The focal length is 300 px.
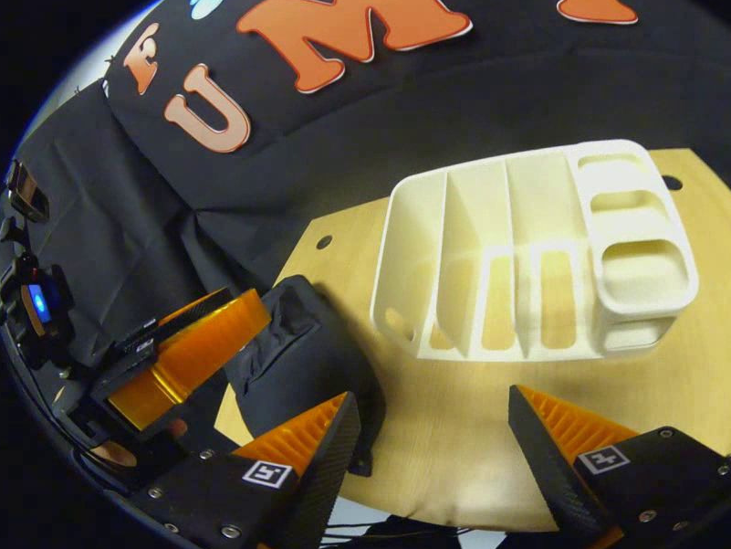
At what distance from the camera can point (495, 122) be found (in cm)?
41.3

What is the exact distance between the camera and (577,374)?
0.811ft

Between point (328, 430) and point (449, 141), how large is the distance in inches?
21.70

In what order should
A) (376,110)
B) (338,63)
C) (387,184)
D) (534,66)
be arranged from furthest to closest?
(387,184) > (376,110) > (338,63) > (534,66)

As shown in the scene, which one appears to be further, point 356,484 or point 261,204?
point 261,204

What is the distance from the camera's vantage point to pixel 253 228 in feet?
3.331

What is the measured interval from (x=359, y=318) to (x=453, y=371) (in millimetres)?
223

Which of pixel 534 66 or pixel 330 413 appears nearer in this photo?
pixel 330 413

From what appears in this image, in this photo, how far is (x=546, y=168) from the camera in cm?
25.9

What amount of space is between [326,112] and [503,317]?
1.688ft

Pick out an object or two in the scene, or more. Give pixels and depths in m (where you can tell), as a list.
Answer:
- counter (727, 350)
- schoolbag (298, 350)
- bookshelf (527, 249): 0.367 m

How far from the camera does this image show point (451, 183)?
332 millimetres

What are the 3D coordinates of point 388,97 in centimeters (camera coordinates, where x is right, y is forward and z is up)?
(2.4, 42.7, 34.9)

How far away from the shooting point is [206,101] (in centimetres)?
49.6

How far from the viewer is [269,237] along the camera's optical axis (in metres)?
1.038

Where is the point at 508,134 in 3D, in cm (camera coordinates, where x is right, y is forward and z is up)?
(24.5, 42.7, 28.9)

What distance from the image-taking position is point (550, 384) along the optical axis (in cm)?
26.1

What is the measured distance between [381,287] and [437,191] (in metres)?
0.156
